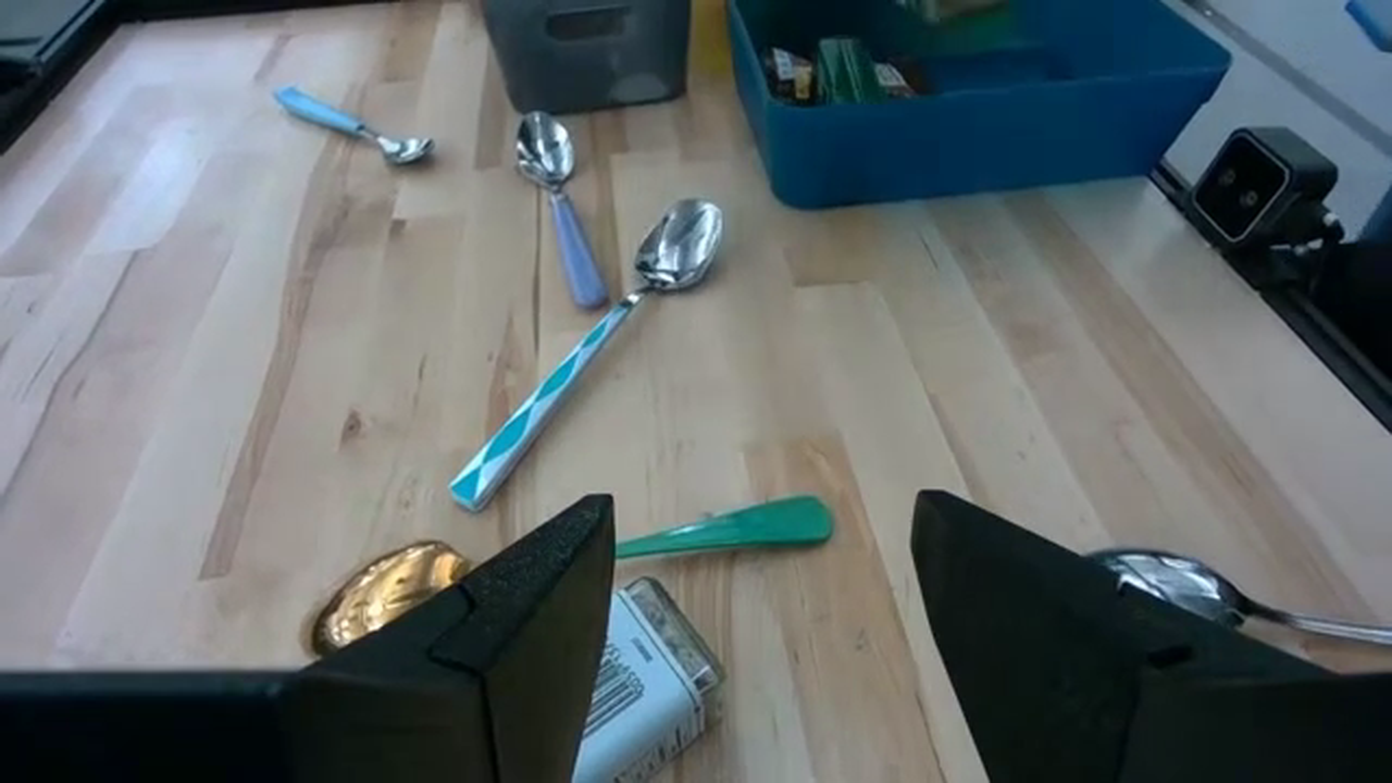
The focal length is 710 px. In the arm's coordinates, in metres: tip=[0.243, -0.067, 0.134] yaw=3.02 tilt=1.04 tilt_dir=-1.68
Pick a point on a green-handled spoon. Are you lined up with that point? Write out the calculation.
Green-handled spoon: pixel (779, 523)
Spot straight below the gripper: (745, 756)
Gap right in the picture ≈ 0.016 m
Gap up in the picture ≈ 0.081 m
Picture right, in the arm's axes = (cos(yaw), sin(yaw)) = (cos(3.02), sin(3.02)) = (-0.993, 0.121)
Picture up, in the arm's axes = (-sin(yaw), cos(yaw)) = (-0.121, -0.993)
Move = gap right * picture right + gap up * picture up = 0.016 * (-0.993, 0.121) + 0.081 * (-0.121, -0.993) = (-0.026, -0.078) m
New position = tip + move = (0.243, -0.067) + (-0.026, -0.078) = (0.217, -0.145) m
Length of the move = sqrt((-0.026)^2 + (-0.078)^2) = 0.082 m
Lined up (within 0.02 m)? 0.082 >= 0.02, so no
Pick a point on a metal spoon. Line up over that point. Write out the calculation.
Metal spoon: pixel (675, 259)
Spot straight below the gripper: (745, 756)
Gap right in the picture ≈ -0.027 m
Gap up in the picture ≈ 0.228 m
Picture right, in the arm's axes = (cos(yaw), sin(yaw)) = (cos(3.02), sin(3.02)) = (-0.993, 0.121)
Picture up, in the arm's axes = (-sin(yaw), cos(yaw)) = (-0.121, -0.993)
Move = gap right * picture right + gap up * picture up = -0.027 * (-0.993, 0.121) + 0.228 * (-0.121, -0.993) = (-0.001, -0.230) m
New position = tip + move = (0.243, -0.067) + (-0.001, -0.230) = (0.242, -0.297) m
Length of the move = sqrt((-0.001)^2 + (-0.230)^2) = 0.230 m
Lined up before moving (within 0.02 m)? 0.230 >= 0.02, so no
